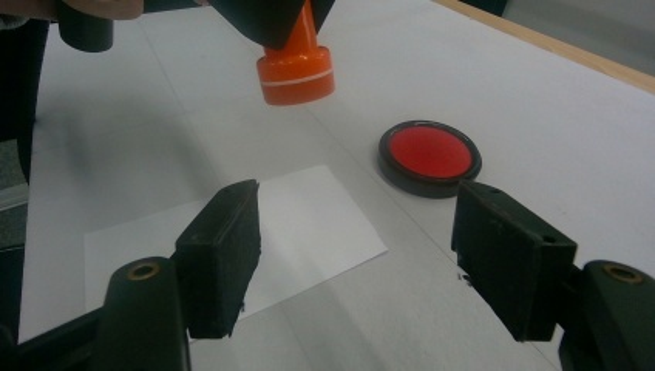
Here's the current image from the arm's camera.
What's the camera's distance to the spot at <27, 326>? In centimetres, please. 15.4 cm
Next, the distance between the spot at <81, 254> and the spot at <27, 326>. In centimetres, please. 3.9 cm
What's the distance to the spot at <461, 139> from the camera position? In centimetres, please. 23.7 cm
Out of the spot at <237, 50> and the spot at <200, 294>, which one is the farther away? the spot at <237, 50>
closest to cam between the spot at <275, 19> and the spot at <81, 254>? the spot at <275, 19>
How much distance separates the camera from the spot at <184, 153>? In centimetres, please. 24.0 cm
Measure the straight-line distance from the spot at <184, 153> to the spot at <200, 294>. In centimetres, please. 19.2 cm
How far apart, point to point, are the spot at <237, 50> and the spot at <461, 139>? In centimetres, please. 25.2 cm
